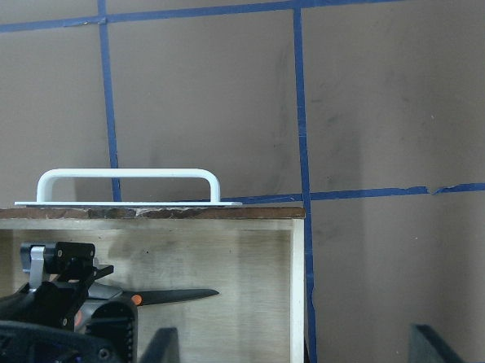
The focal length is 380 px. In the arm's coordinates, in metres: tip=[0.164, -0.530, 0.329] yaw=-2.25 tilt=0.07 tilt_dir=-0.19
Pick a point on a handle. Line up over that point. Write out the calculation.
Handle: at (44, 190)
Spot straight below the gripper: (283, 248)
Offset right in the picture ≈ -0.220 m
Offset up in the picture ≈ 0.060 m
Picture right, in the arm's axes = (cos(yaw), sin(yaw)) = (cos(-2.25), sin(-2.25)) = (-0.628, -0.778)
Picture up, in the arm's axes = (-sin(yaw), cos(yaw)) = (0.778, -0.628)
Move = offset right * picture right + offset up * picture up = -0.220 * (-0.628, -0.778) + 0.060 * (0.778, -0.628) = (0.185, 0.133) m
Target = tip + move = (0.164, -0.530) + (0.185, 0.133) = (0.349, -0.397) m
Length of the move = sqrt(0.185^2 + 0.133^2) = 0.228 m
Lined up to begin with (within 0.02 m)? 0.228 >= 0.02, so no
